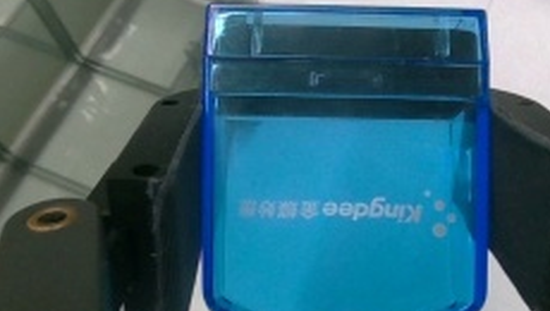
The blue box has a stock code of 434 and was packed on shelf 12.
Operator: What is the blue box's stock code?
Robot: The blue box's stock code is 434.
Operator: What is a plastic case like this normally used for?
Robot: It is normally used for storing and protecting small items.
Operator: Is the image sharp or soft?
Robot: The image is rather soft and low in detail.
Operator: What's the depth of the spot at pixel x=273, y=137 in this frame in inches? Format: JSON
Robot: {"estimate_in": 3.8}
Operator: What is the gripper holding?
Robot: A translucent blue plastic box
